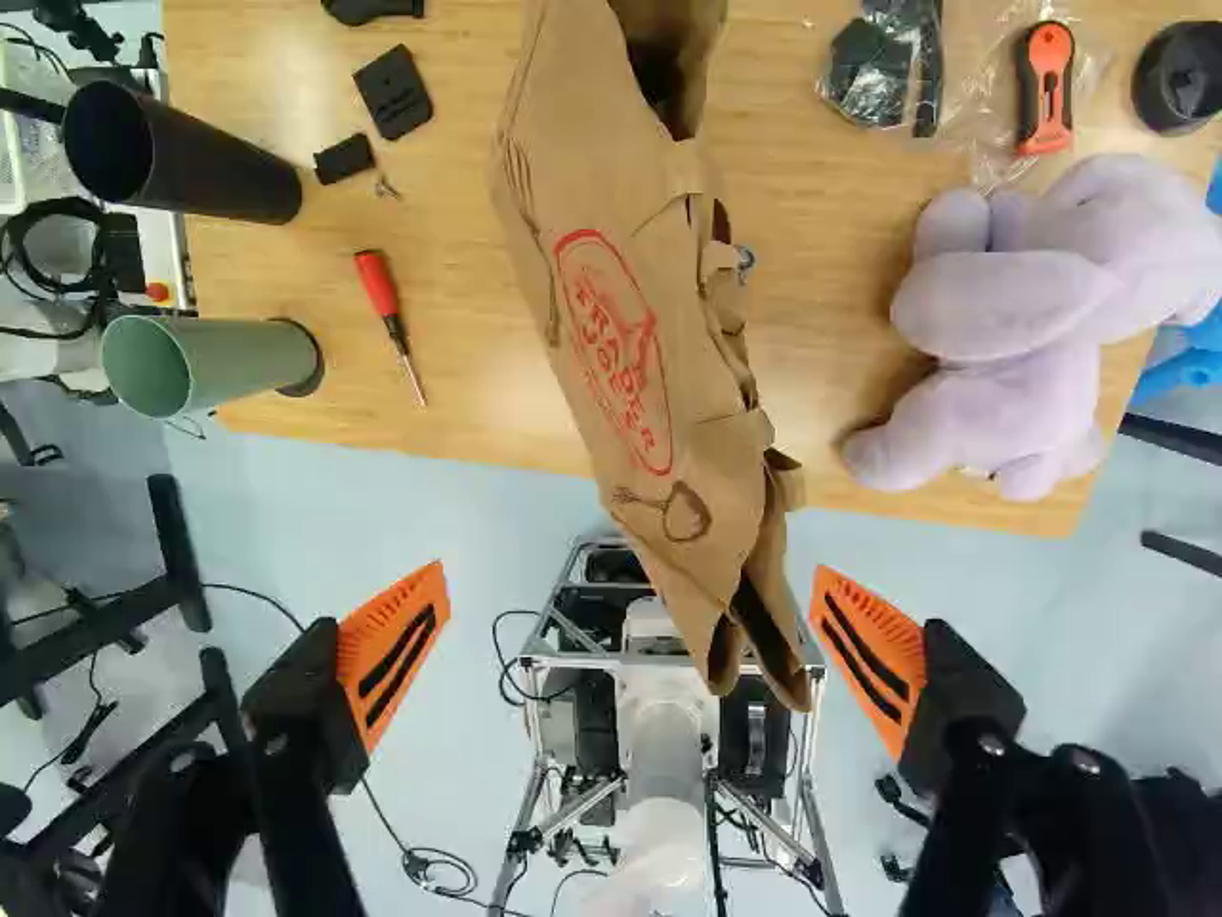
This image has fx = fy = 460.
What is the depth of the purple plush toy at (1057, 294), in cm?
34.0
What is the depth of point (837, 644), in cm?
15.9
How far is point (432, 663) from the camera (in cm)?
156.7
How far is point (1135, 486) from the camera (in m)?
1.196
